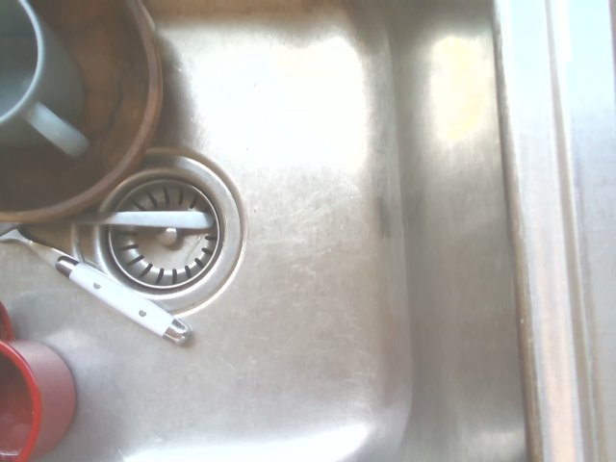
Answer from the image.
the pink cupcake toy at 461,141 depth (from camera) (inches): not visible
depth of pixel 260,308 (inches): 15.6
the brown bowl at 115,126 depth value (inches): 15.6
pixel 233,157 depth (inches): 15.8
